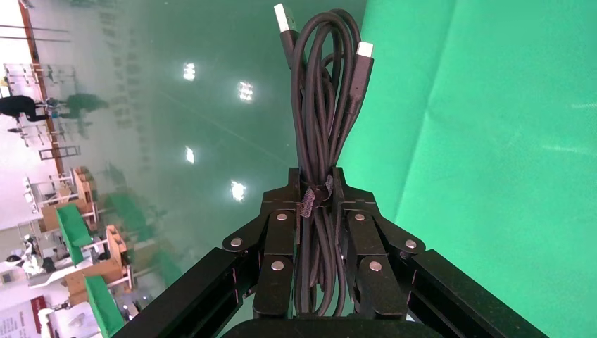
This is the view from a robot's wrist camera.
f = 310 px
- depth gap the surface at (338, 177) vs the surface at (470, 287) (inches): 2.5
- depth offset the surface at (318, 124) relative to the surface at (191, 315) (inches): 2.6
- the surface at (265, 304) depth (inches): 3.1
- the surface at (280, 277) depth from viewpoint (inches): 3.5
- the surface at (211, 279) depth (inches): 3.5
- the surface at (318, 124)–the surface at (280, 277) distance (inches): 3.2
